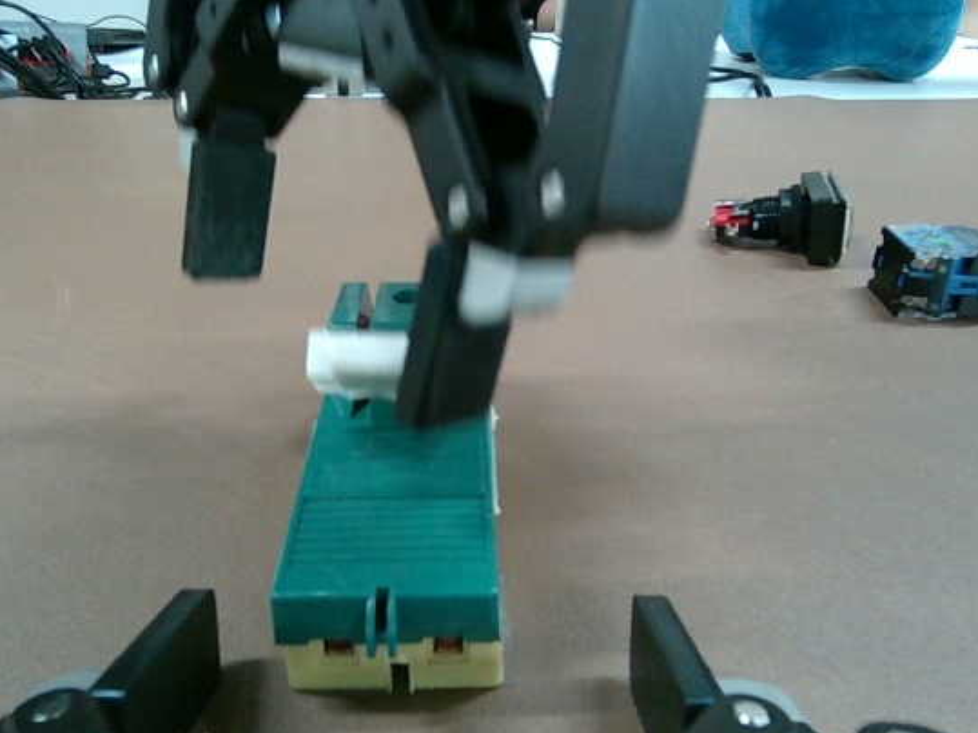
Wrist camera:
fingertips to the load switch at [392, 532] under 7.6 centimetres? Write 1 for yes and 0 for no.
1
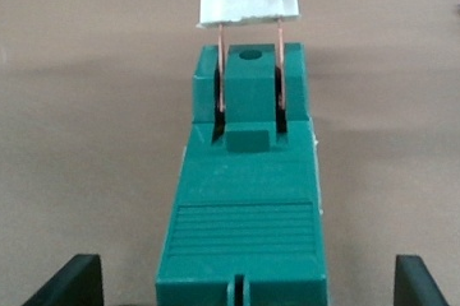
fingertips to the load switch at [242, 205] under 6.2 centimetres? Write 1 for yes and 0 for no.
1
